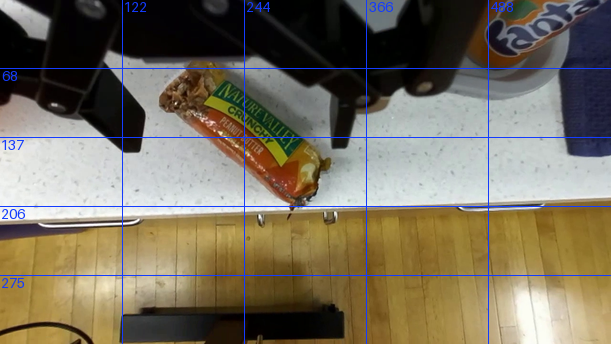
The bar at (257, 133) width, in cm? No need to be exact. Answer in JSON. {"estimate_cm": 4}
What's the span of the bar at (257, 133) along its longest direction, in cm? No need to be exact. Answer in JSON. {"estimate_cm": 12}
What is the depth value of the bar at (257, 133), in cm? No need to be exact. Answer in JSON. {"estimate_cm": 23}
